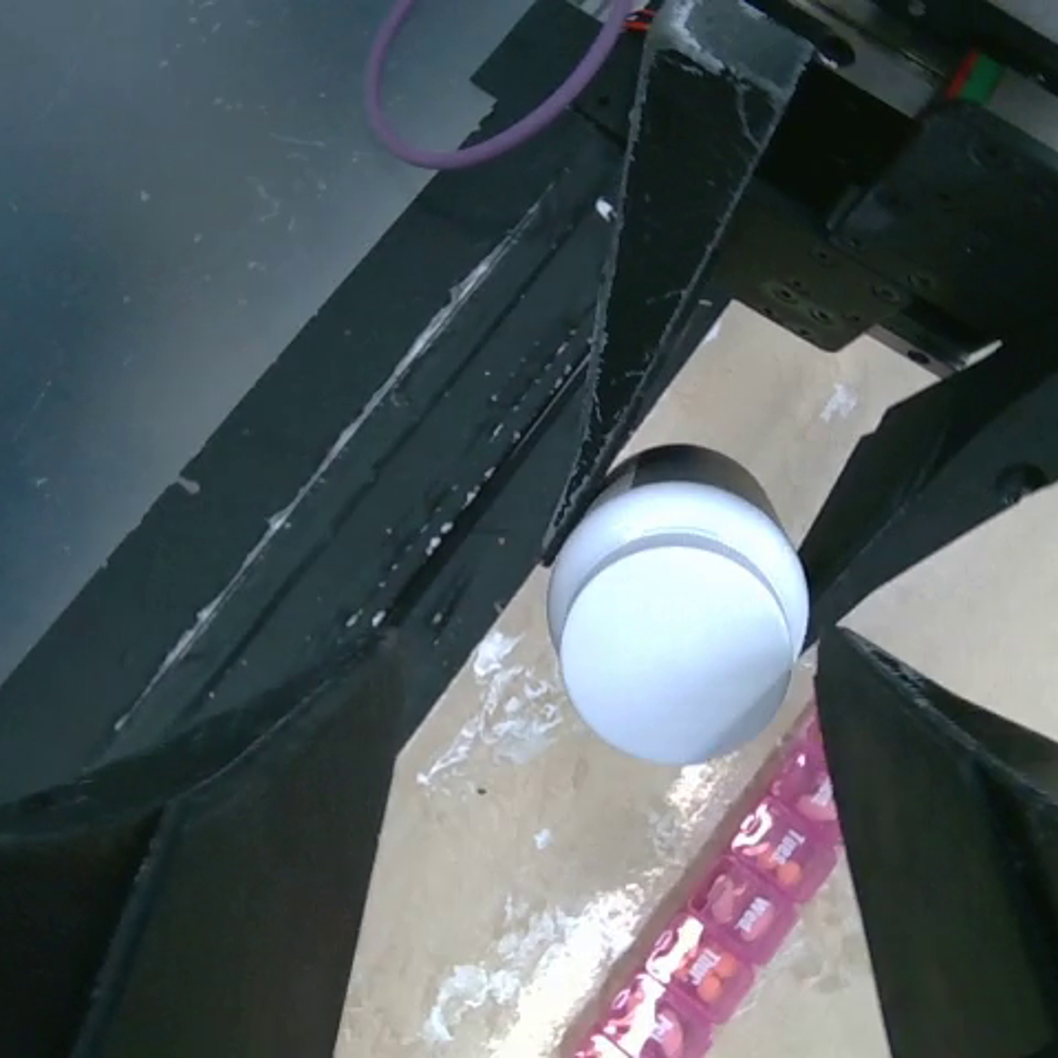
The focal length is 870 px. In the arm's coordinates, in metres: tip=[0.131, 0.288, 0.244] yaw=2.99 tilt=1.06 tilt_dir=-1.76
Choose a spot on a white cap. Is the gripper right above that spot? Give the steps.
White cap: at (679, 596)
Spot straight below the gripper: (608, 646)
Gap right in the image ≈ 0.010 m
Gap up in the image ≈ 0.007 m
Image right, in the arm's axes = (cos(yaw), sin(yaw)) = (cos(2.99), sin(2.99)) = (-0.989, 0.151)
Image up, in the arm's axes = (-sin(yaw), cos(yaw)) = (-0.151, -0.989)
Move = gap right × image right + gap up × image up = 0.010 × (-0.989, 0.151) + 0.007 × (-0.151, -0.989) = (-0.011, -0.005) m
Target = tip + move = (0.131, 0.288) + (-0.011, -0.005) = (0.120, 0.283) m
Distance to move = √((-0.011)² + (-0.005)²) = 0.012 m
Lined up (within 0.02 m)? 0.012 < 0.02, so yes
